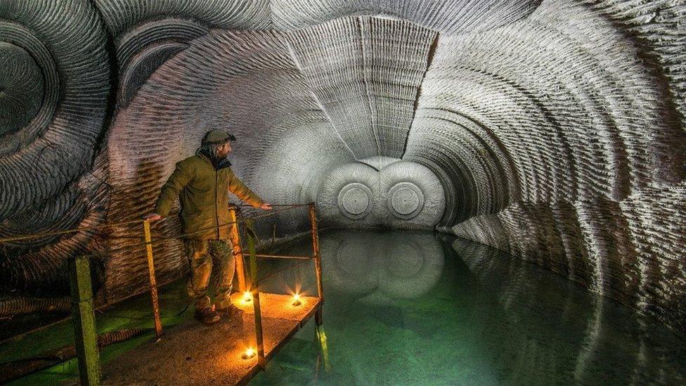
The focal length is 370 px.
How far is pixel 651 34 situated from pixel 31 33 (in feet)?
14.7

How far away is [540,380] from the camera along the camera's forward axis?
9.80 feet

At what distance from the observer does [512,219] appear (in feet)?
20.4

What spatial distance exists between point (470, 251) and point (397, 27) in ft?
19.2

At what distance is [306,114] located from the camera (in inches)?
235

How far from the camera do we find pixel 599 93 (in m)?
3.00

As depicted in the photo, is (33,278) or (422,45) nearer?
(422,45)

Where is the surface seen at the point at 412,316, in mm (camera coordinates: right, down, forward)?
(814, 1454, 4402)

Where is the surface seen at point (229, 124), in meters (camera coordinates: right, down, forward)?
(-1.59, -0.96, 5.25)

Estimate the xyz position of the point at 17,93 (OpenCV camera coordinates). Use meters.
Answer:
(-2.92, -0.89, 3.36)

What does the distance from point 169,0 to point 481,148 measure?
4816 mm

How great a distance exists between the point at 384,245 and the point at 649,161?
626 centimetres

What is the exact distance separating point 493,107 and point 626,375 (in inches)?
113

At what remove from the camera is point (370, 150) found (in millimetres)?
9016

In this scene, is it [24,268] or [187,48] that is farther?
[24,268]

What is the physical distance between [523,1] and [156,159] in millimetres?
3999

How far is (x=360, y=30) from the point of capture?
3424mm

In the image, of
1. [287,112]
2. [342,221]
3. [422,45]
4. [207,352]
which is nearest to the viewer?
[207,352]

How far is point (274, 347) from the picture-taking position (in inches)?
115

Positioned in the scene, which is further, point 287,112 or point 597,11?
point 287,112

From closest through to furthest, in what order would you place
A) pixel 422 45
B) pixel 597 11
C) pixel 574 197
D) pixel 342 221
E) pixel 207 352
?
pixel 597 11, pixel 207 352, pixel 422 45, pixel 574 197, pixel 342 221

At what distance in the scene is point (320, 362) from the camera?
11.1 ft

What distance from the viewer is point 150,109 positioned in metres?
3.92
